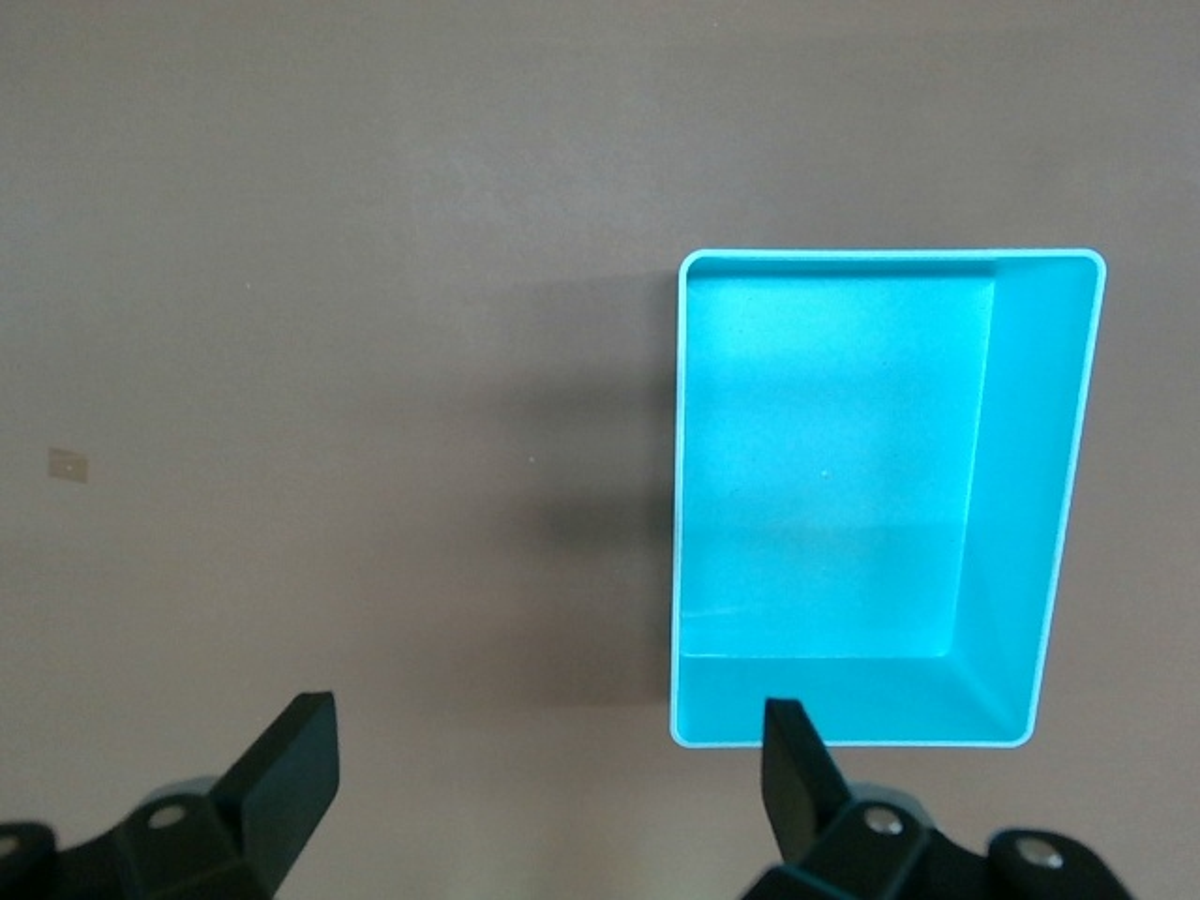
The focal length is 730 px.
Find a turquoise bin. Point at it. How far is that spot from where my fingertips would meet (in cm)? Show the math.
Where the fingertips would meet: at (556, 717), depth ≈ 16.4 cm
Turquoise bin: at (882, 420), depth ≈ 52.6 cm
Ahead = object depth - fingertip depth = 52.6 - 16.4 = 36.2 cm
Right of the fingertips ≈ 21.2 cm
Down from the fingertips ≈ -8.3 cm
Total distance = √(ahead² + right² + down²) = √(36.2² + 21.2² + (-8.3)²) = 42.8 cm
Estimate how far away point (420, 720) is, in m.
0.591
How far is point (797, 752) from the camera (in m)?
0.124
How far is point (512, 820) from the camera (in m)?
0.612
